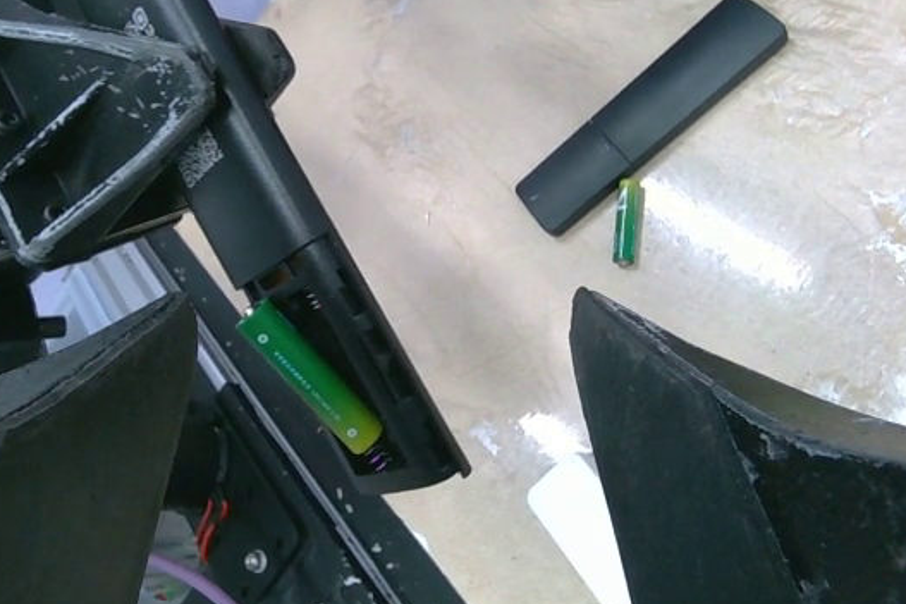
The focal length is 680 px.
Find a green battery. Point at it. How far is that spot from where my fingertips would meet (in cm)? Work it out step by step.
Where the fingertips would meet: at (380, 307), depth ≈ 14.9 cm
Green battery: at (344, 413), depth ≈ 15.6 cm
Ahead = object depth − fingertip depth = 15.6 − 14.9 = 0.7 cm
Right of the fingertips ≈ -0.8 cm
Down from the fingertips ≈ 2.5 cm
Total distance = √(ahead² + right² + down²) = √(0.7² + (-0.8)² + 2.5²) = 2.7 cm
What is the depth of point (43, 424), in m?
0.084
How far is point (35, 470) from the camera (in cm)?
8.1
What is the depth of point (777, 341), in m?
0.292
